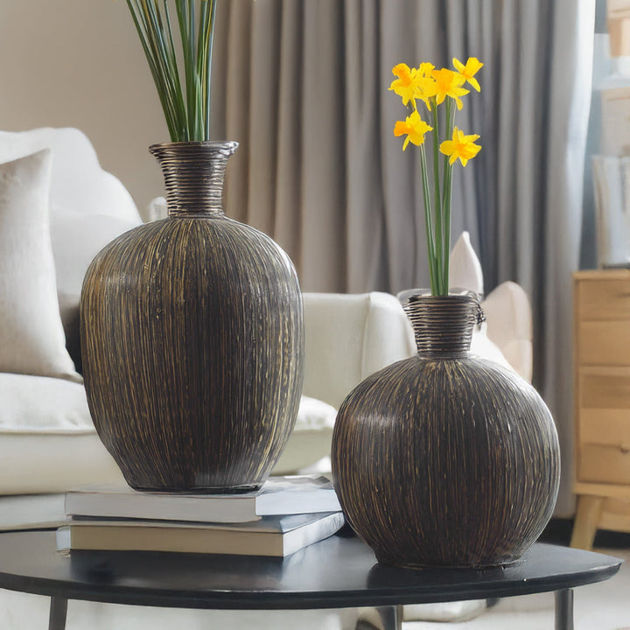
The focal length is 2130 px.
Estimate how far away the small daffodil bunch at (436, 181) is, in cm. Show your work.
Endpoints: (436, 69), (432, 295)
Actual size ~ 24.3 cm
Size in pixels = sqrt((436 - 432)**2 + (295 - 69)**2) = 226 px
Distance = focal length * actual size / size in pixels = 2130 * 24.3 / 226 = 229.0 cm
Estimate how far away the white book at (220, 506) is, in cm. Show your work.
Endpoints: (66, 513), (336, 494)
Actual size ~ 28.8 cm
Size in pixels = sqrt((336 - 66)**2 + (513 - 494)**2) = 271 px
Distance = focal length * actual size / size in pixels = 2130 * 28.8 / 271 = 226.4 cm
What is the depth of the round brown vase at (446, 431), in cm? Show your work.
Endpoints: (446, 294), (446, 568)
Actual size ~ 27.7 cm
Size in pixels = 568 - 294 = 274 px
Distance = focal length * actual size / size in pixels = 2130 * 27.7 / 274 = 215.3 cm
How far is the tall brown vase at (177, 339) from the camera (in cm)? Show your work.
Endpoints: (193, 142), (191, 492)
Actual size ~ 37.8 cm
Size in pixels = sqrt((193 - 191)**2 + (492 - 142)**2) = 350 px
Distance = focal length * actual size / size in pixels = 2130 * 37.8 / 350 = 230.0 cm
